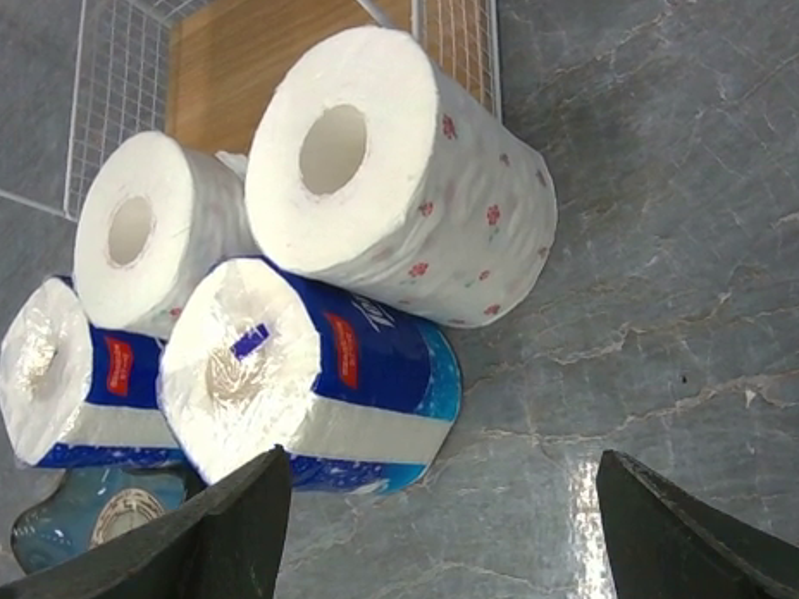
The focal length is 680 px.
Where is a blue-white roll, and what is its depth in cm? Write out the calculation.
Location: (73, 381)
Opposite edges: (62, 279), (97, 464)
Size in the image = √((97 − 62)² + (464 − 279)²) = 188 px
Actual size ≈ 11.0 cm
Depth = focal length × actual size / size in the image = 680 × 11.0 / 188 = 39.8 cm
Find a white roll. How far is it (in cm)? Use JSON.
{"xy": [391, 191], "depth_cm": 26.2}
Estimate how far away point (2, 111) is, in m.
0.742
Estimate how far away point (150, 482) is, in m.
0.484
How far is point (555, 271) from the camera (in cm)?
34.8
